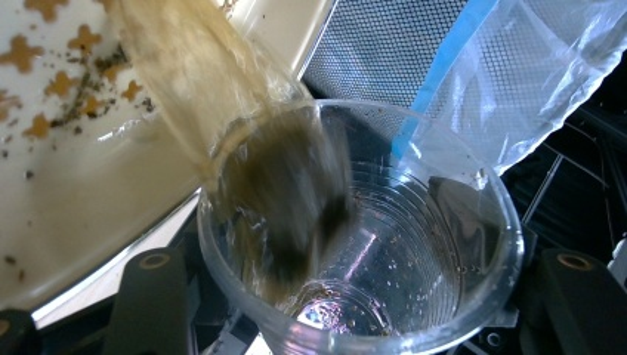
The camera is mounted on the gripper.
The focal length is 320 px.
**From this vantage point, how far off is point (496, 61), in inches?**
roughly 8.5 inches

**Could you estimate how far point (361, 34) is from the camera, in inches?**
roughly 10.3 inches

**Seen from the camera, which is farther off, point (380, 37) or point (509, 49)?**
point (380, 37)

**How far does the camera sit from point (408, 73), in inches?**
roughly 10.3 inches

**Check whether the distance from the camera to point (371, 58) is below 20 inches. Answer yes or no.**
yes

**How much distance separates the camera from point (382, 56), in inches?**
roughly 10.4 inches

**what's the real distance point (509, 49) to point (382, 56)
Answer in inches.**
roughly 3.6 inches

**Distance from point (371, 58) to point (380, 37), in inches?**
roughly 0.7 inches

